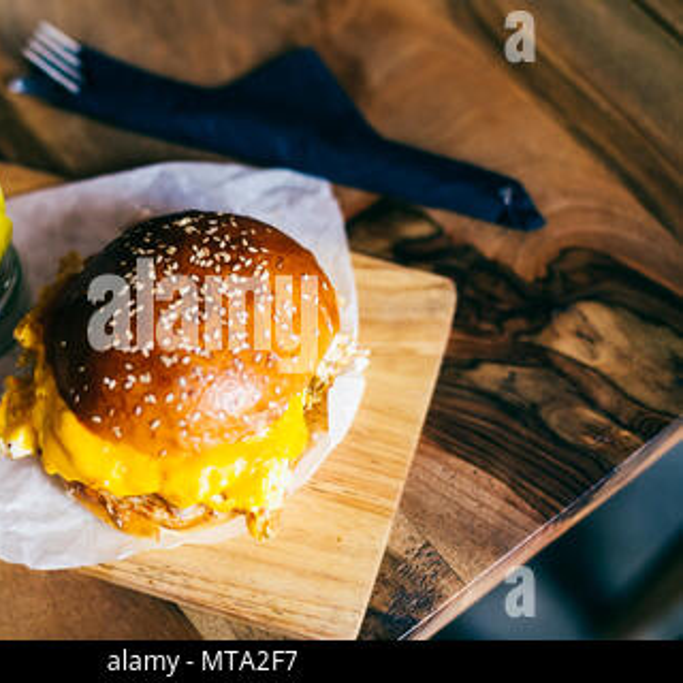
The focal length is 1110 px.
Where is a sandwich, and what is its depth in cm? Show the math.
Pixel: (176, 374)
Edge pixels: (9, 455), (325, 276)
Size in pixels = sqrt((325 - 9)^2 + (455 - 276)^2) = 363 px
Real size ≈ 12.1 cm
Distance = focal length * real size / size in pixels = 1110 * 12.1 / 363 = 37.0 cm
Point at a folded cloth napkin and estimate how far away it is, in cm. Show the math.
Pixel: (287, 133)
Edge pixels: (13, 82), (543, 218)
Size in pixels = sqrt((543 - 13)^2 + (218 - 82)^2) = 547 px
Real size ≈ 22.2 cm
Distance = focal length * real size / size in pixels = 1110 * 22.2 / 547 = 45.0 cm
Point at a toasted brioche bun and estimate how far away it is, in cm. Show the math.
Pixel: (201, 372)
Edge pixels: (65, 400), (321, 269)
Size in pixels = sqrt((321 - 65)^2 + (400 - 269)^2) = 288 px
Real size ≈ 9.4 cm
Distance = focal length * real size / size in pixels = 1110 * 9.4 / 288 = 36.2 cm
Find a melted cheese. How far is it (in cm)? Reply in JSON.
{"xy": [144, 470], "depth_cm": 36.7}
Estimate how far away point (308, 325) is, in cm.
37.6
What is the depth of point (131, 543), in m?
0.396
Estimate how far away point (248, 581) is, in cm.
40.0
